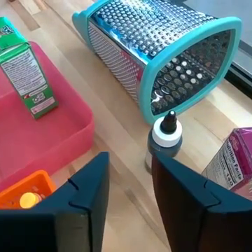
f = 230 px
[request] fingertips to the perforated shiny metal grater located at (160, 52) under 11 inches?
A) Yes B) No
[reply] A
